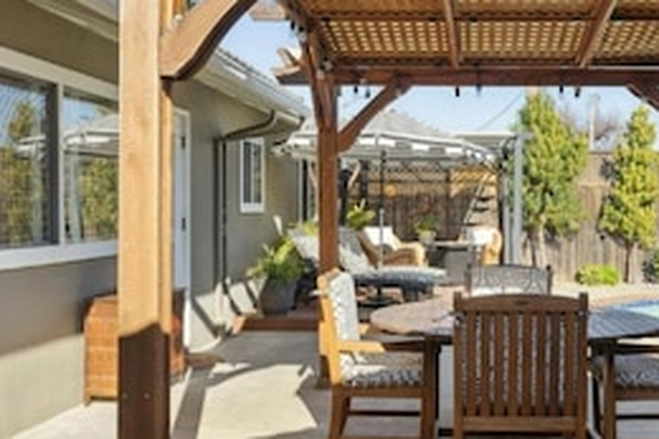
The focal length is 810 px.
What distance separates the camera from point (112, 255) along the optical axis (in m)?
6.35

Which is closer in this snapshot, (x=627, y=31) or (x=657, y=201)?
(x=627, y=31)

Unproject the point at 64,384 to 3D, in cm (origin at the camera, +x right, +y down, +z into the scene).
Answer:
(-165, 105, 566)

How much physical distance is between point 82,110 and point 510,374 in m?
3.73

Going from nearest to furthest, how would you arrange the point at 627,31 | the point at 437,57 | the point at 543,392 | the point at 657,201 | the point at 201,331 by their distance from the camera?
1. the point at 543,392
2. the point at 627,31
3. the point at 437,57
4. the point at 201,331
5. the point at 657,201

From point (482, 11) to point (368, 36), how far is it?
1070mm

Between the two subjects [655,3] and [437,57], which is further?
[437,57]

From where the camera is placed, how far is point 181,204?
748 centimetres

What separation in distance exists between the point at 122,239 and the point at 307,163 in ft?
33.6

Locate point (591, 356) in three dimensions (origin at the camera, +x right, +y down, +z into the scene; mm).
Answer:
(1376, 719, 4078)

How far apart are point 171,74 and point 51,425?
3051 mm

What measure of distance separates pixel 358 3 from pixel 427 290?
3918 millimetres

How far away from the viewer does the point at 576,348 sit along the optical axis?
3499 mm

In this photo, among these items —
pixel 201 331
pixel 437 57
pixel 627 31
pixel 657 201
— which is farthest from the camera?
pixel 657 201

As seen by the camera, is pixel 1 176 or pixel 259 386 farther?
pixel 259 386

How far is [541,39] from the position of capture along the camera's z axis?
19.1ft

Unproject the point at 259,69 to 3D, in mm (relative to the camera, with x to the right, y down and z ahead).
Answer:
(-686, -1583, 8722)

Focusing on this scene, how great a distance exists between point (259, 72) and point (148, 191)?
566cm

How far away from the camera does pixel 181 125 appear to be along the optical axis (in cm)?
749

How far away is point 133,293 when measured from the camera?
3097 millimetres

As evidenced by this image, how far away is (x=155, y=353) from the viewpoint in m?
3.10

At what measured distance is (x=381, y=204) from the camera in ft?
43.9

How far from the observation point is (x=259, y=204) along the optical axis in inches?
405
